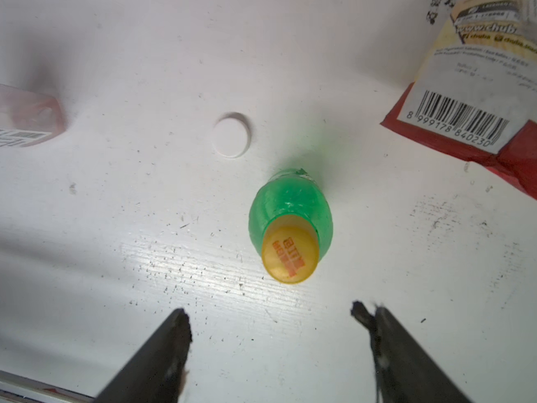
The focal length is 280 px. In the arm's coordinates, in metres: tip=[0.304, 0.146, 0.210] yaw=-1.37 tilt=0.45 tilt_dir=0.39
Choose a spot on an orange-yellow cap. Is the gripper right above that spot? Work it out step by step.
Orange-yellow cap: pixel (289, 247)
Where the gripper would land: (290, 272)
Offset right in the picture ≈ -0.001 m
Offset up in the picture ≈ 0.011 m
Picture right, in the arm's axes = (cos(yaw), sin(yaw)) = (cos(-1.37), sin(-1.37)) = (0.199, -0.980)
Picture up, in the arm's axes = (-sin(yaw), cos(yaw)) = (0.980, 0.199)
Move = offset right × picture right + offset up × picture up = -0.001 × (0.199, -0.980) + 0.011 × (0.980, 0.199) = (0.011, 0.003) m
Goal = tip + move = (0.304, 0.146) + (0.011, 0.003) = (0.315, 0.149) m
Length of the move = √(0.011² + 0.003²) = 0.011 m
Lined up (within 0.02 m)? 0.011 < 0.02, so yes
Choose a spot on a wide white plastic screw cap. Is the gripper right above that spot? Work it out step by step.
Wide white plastic screw cap: pixel (231, 132)
Where the gripper would land: (290, 272)
Offset right in the picture ≈ -0.071 m
Offset up in the picture ≈ 0.077 m
Picture right, in the arm's axes = (cos(yaw), sin(yaw)) = (cos(-1.37), sin(-1.37)) = (0.199, -0.980)
Picture up, in the arm's axes = (-sin(yaw), cos(yaw)) = (0.980, 0.199)
Move = offset right × picture right + offset up × picture up = -0.071 × (0.199, -0.980) + 0.077 × (0.980, 0.199) = (0.061, 0.085) m
Goal = tip + move = (0.304, 0.146) + (0.061, 0.085) = (0.365, 0.231) m
Length of the move = √(0.061² + 0.085²) = 0.105 m
Lined up (within 0.02 m)? 0.105 ≥ 0.02, so no
